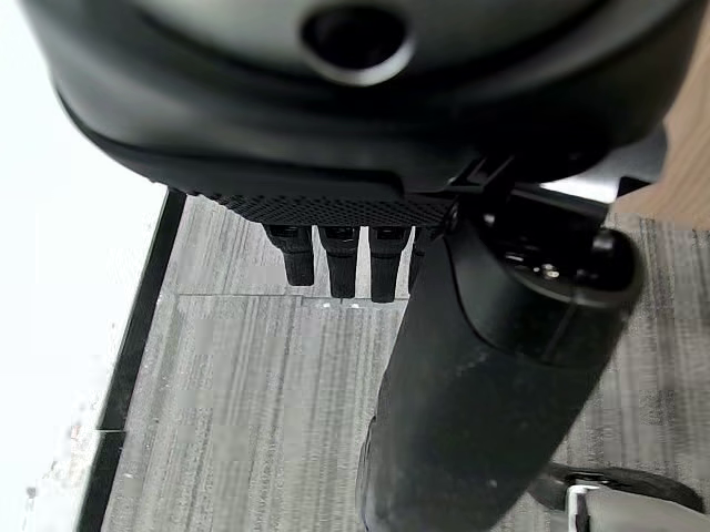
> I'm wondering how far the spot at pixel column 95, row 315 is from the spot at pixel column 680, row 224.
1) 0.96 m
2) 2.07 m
1
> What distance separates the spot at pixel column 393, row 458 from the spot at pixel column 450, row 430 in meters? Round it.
0.03 m.
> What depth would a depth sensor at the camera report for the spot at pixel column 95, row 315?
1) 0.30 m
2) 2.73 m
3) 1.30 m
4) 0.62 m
4
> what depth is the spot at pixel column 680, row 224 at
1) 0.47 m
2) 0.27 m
1
